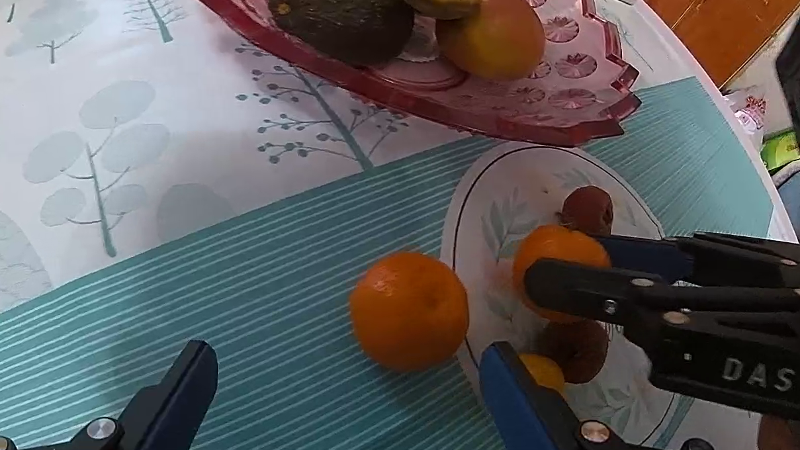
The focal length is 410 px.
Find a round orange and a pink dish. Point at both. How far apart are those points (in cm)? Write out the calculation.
Round orange: at (410, 304), depth ≈ 13.7 cm
Pink dish: at (576, 98), depth ≈ 19.4 cm
Gap in the image plane ≈ 14.9 cm
Depth gap = 19.4 - 13.7 = 5.7 cm
Distance = sqrt(gap in the image plane^2 + depth gap^2) = sqrt(14.9^2 + 5.7^2) = 16.0 cm
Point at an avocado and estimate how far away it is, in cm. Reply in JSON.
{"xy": [351, 11], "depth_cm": 17.7}
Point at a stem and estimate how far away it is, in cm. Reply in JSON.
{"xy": [108, 244], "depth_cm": 15.9}
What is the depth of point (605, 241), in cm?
15.6
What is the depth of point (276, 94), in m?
0.209
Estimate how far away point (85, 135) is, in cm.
17.8
